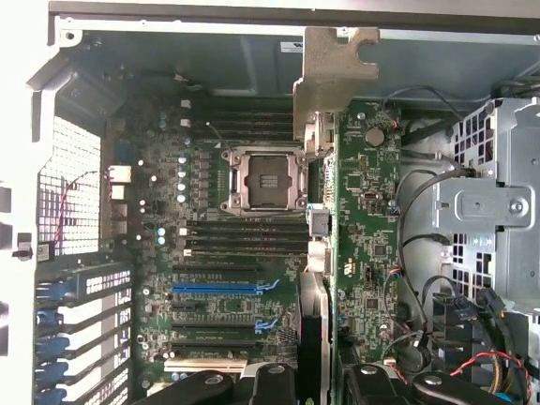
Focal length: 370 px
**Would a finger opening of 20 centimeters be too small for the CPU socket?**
no

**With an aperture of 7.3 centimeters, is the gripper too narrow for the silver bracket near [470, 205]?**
no

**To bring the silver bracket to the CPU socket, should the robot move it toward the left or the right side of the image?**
left

